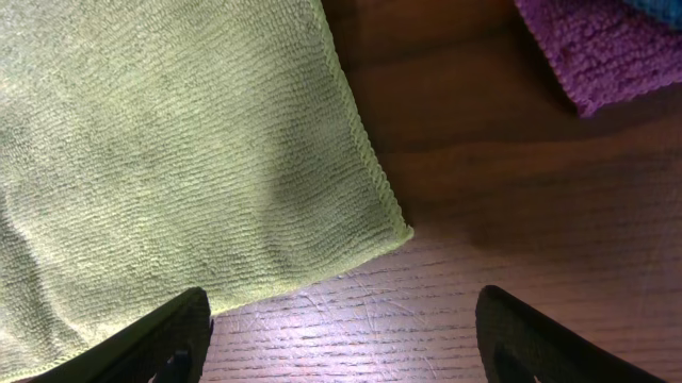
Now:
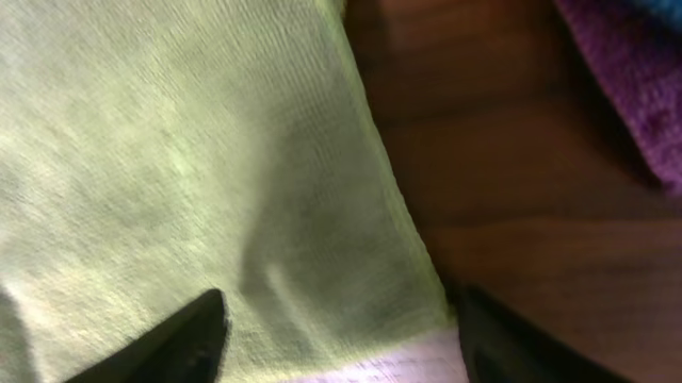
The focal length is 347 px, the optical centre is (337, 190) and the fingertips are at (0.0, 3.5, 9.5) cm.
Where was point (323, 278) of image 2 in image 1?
[300, 201]
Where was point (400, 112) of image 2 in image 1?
[363, 56]
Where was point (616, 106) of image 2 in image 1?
[538, 42]
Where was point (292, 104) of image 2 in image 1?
[273, 49]
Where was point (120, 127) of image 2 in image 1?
[126, 74]
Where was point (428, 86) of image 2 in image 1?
[387, 33]
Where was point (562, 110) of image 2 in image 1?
[500, 49]
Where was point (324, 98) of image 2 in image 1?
[299, 43]
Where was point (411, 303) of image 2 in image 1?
[374, 223]
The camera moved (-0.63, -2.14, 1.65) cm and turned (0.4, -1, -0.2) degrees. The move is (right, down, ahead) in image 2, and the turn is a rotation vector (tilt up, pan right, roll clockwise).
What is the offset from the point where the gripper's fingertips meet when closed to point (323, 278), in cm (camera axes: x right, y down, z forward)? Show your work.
Match in image 1: (300, 201)
Lens distortion: small
Without the rotation = (300, 201) rotated by (-0.4, 1, 0.2) degrees = (306, 203)
Parallax in y = 203 − 278 = -75 px
Pixels from centre = 203 − 190 = 13 px
Depth = (focal length × move down − pixels from centre × move ahead) / parallax = (347 × (-2.14) − 13 × 1.65) / (-75) = (-742.58 − 21.45) / (-75) = -764.03 / (-75) = 10.2 cm
Right of the camera = (x − centre x) × depth / focal length = (323 − 337) × 10.2 / 347 = -0.4 cm
Down from the camera = (y − centre y) × depth / focal length = (278 − 190) × 10.2 / 347 = 2.6 cm
Offset = (right, down, depth) − fingertips = (-0.4, 2.6, 10.2) − (0.0, 3.5, 9.5) = (-0.4, -0.9, 0.7) cm
Between the fingers? maybe
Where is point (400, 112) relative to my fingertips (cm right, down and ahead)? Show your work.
Match in image 1: (363, 56)
Lens distortion: small
Without the rotation = (363, 56) rotated by (-0.4, 1, 0.2) degrees = (369, 59)
Parallax in y = 59 − 112 = -53 px
Pixels from centre = 59 − 190 = -131 px
Depth = (focal length × move down − pixels from centre × move ahead) / parallax = (347 × (-2.14) − (-131) × 1.65) / (-53) = (-742.58 − (-216.15)) / (-53) = -526.43 / (-53) = 9.9 cm
Right of the camera = (x − centre x) × depth / focal length = (400 − 337) × 9.9 / 347 = 1.8 cm
Down from the camera = (y − centre y) × depth / focal length = (112 − 190) × 9.9 / 347 = -2.2 cm
Offset = (right, down, depth) − fingertips = (1.8, -2.2, 9.9) − (0.0, 3.5, 9.5) = (1.8, -5.7, 0.4) cm
Between the fingers? no
